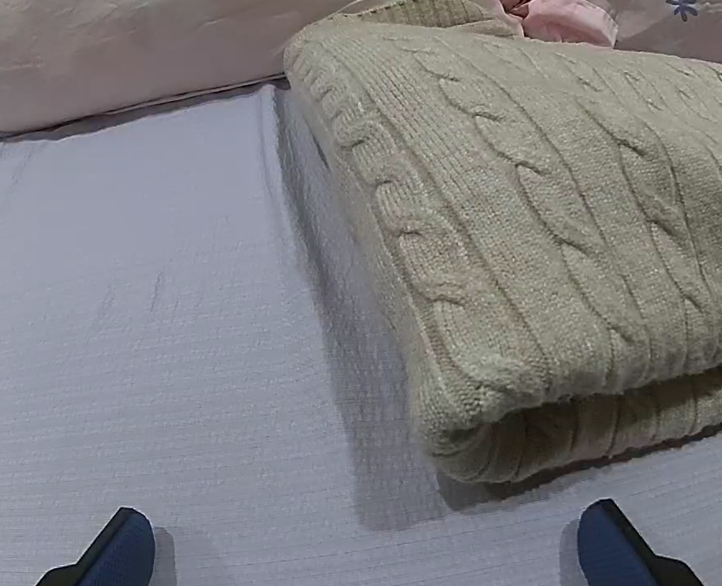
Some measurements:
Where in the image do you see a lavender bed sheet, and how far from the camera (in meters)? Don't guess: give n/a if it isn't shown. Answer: column 38, row 343, 0.145 m
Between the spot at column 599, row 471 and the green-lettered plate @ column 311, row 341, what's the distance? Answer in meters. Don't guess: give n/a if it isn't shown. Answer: n/a
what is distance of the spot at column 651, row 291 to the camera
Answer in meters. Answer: The distance from the camera to the spot at column 651, row 291 is 0.094 m.
